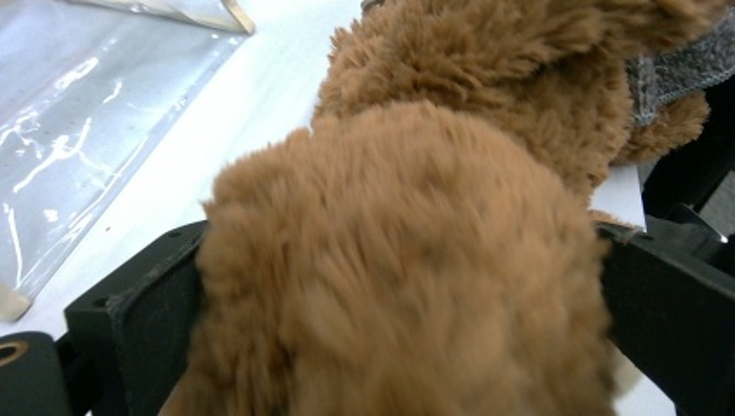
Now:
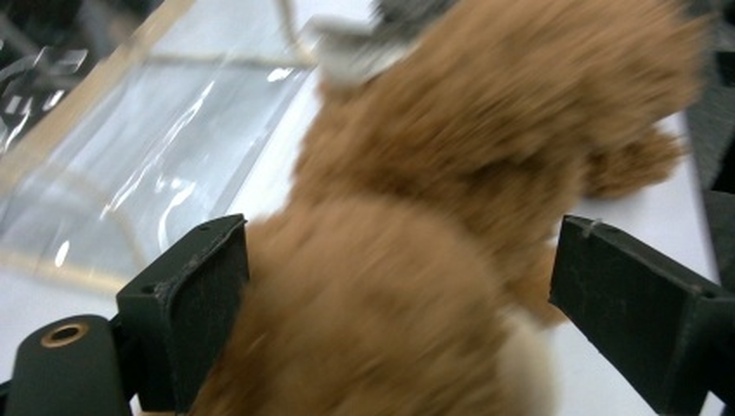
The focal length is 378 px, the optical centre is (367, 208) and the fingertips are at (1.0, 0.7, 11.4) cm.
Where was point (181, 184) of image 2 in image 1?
[62, 149]
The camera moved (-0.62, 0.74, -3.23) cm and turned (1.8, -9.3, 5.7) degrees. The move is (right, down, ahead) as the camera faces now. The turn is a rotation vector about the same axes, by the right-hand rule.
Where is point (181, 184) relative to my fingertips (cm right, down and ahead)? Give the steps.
Same point in image 1: (62, 149)
Lens distortion: small
With the camera's turn undone = (62, 149) rotated by (-1.8, 9.3, -5.7) degrees = (150, 191)
Parallax in x = 150 - 181 = -31 px
Pixels from centre = 150 - 367 = -217 px
Depth = (focal length × move right - pixels from centre × move ahead) / parallax = (378 × (-0.62) - (-217) × (-3.23)) / (-31) = (-234.36 - 700.91) / (-31) = -935.27 / (-31) = 30.2 cm
Right of the camera = (x - centre x) × depth / focal length = (181 - 367) × 30.2 / 378 = -14.9 cm
Down from the camera = (y - centre y) × depth / focal length = (184 - 208) × 30.2 / 378 = -1.9 cm
Offset = (right, down, depth) - fingertips = (-14.9, -1.9, 30.2) - (1.0, 0.7, 11.4) = (-15.9, -2.6, 18.8) cm
Between the fingers? no
